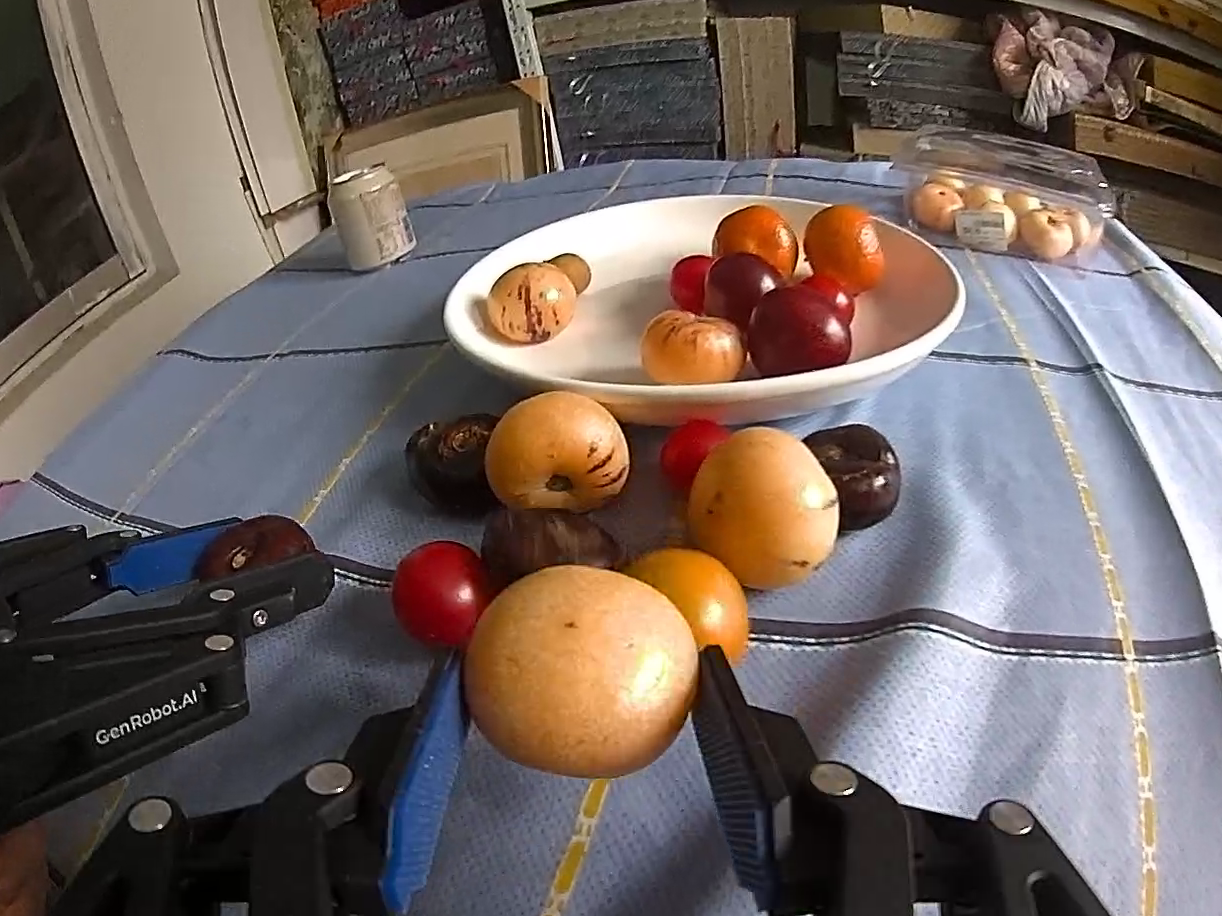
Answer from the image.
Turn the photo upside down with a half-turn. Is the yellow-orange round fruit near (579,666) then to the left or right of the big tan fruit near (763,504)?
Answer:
Right.
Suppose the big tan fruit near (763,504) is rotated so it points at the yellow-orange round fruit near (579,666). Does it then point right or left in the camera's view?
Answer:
Left.
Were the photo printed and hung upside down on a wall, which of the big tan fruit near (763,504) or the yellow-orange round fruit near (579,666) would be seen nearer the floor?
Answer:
The big tan fruit.
